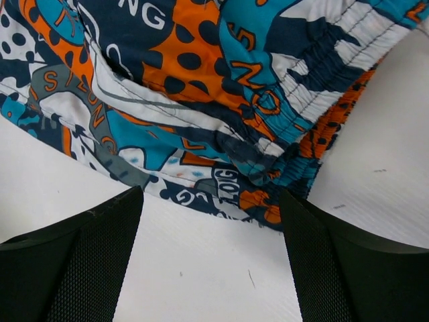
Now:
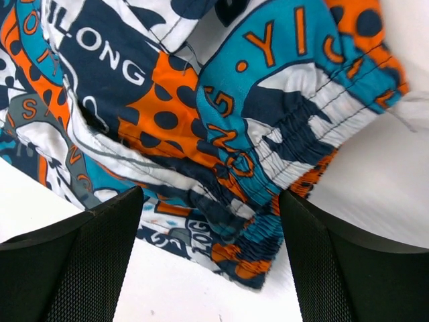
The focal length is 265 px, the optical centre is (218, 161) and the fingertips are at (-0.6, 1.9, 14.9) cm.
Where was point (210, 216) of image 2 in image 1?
[237, 155]
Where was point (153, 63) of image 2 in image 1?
[173, 1]
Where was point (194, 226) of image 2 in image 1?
[221, 174]
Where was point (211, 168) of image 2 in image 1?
[236, 110]
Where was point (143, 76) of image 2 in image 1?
[163, 19]
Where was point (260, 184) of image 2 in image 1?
[288, 120]
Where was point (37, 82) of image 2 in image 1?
[57, 45]
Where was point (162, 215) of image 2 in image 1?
[188, 166]
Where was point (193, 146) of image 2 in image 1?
[218, 85]
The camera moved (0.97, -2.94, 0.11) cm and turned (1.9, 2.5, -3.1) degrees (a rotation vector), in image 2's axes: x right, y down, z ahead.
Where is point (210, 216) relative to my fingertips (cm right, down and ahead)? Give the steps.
Same point in image 1: (237, 155)
Lens distortion: small
With the camera's turn undone = (237, 155) rotated by (-1.9, -2.5, 3.1) degrees = (225, 165)
Shift in y = 165 - 216 = -51 px
Pixels from centre = 165 - 161 = 4 px
Depth = (focal length * move down - pixels from centre * move ahead) / shift = (265 * (-2.94) - 4 * 0.11) / (-51) = (-779.1 - 0.44) / (-51) = -779.54 / (-51) = 15.3 cm
Right of the camera = (x - centre x) * depth / focal length = (210 - 218) * 15.3 / 265 = -0.5 cm
Down from the camera = (y - centre y) * depth / focal length = (216 - 161) * 15.3 / 265 = 3.2 cm
Offset = (right, down, depth) - fingertips = (-0.5, 3.2, 15.3) - (-0.6, 1.9, 14.9) = (0.1, 1.3, 0.4) cm
Between the fingers? maybe
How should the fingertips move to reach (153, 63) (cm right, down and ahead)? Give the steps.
Same point in image 1: (173, 1)
Lens distortion: small
With the camera's turn undone = (173, 1) rotated by (-1.9, -2.5, 3.1) degrees = (170, 9)
Shift in y = 9 - 63 = -54 px
Pixels from centre = 9 - 161 = -152 px
Depth = (focal length * move down - pixels from centre * move ahead) / shift = (265 * (-2.94) - (-152) * 0.11) / (-54) = (-779.1 - (-16.72)) / (-54) = -762.38 / (-54) = 14.1 cm
Right of the camera = (x - centre x) * depth / focal length = (153 - 218) * 14.1 / 265 = -3.5 cm
Down from the camera = (y - centre y) * depth / focal length = (63 - 161) * 14.1 / 265 = -5.2 cm
Offset = (right, down, depth) - fingertips = (-3.5, -5.2, 14.1) - (-0.6, 1.9, 14.9) = (-2.9, -7.1, -0.8) cm
Between the fingers? no
